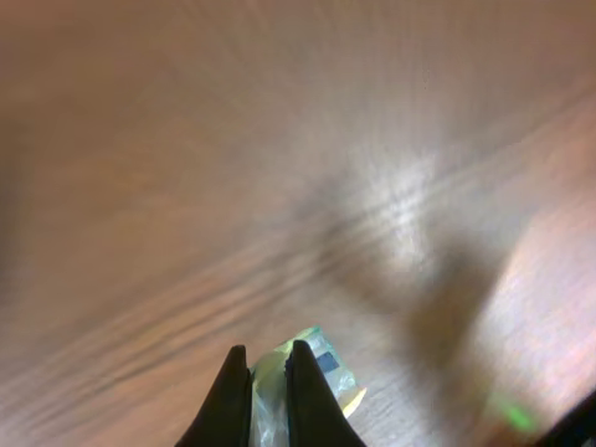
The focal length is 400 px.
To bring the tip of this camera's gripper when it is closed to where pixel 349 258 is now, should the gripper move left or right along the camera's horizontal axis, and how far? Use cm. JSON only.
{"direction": "right", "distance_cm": 3.7}

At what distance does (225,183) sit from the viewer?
0.660 feet

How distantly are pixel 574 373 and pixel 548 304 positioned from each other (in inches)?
4.21

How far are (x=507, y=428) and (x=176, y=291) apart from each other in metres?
0.343

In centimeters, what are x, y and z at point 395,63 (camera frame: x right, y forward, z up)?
(5.4, 22.8, 8.9)

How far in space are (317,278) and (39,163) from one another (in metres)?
0.154

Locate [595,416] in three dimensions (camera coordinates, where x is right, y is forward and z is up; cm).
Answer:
(31.0, 43.4, -20.2)

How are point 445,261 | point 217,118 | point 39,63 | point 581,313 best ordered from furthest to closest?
point 581,313
point 445,261
point 217,118
point 39,63

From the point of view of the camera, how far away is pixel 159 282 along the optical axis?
0.198m

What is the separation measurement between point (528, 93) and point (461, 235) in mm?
106

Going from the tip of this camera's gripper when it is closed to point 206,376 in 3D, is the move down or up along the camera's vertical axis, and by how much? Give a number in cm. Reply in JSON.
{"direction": "down", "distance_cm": 5.2}

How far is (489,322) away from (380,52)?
0.226 metres

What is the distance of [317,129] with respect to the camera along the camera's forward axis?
217mm

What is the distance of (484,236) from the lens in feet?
0.974

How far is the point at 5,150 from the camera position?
15.6 cm

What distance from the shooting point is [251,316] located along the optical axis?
22.6 centimetres

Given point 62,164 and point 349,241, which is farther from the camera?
point 349,241

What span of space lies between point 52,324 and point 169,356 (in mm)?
60

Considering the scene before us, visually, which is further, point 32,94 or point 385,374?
point 385,374

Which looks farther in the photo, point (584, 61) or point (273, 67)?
point (584, 61)

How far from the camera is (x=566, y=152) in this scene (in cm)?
31.5

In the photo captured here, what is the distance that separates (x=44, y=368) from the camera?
18.2cm

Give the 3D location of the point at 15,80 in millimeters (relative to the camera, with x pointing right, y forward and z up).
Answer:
(-112, 152, 57)

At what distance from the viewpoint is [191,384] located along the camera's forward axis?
21.9 cm

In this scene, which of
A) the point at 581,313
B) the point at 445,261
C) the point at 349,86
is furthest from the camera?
the point at 581,313

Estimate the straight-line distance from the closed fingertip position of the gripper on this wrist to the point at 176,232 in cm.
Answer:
11.8

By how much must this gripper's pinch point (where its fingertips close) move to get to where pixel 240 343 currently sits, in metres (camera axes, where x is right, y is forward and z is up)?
(-0.027, 0.132, -0.034)
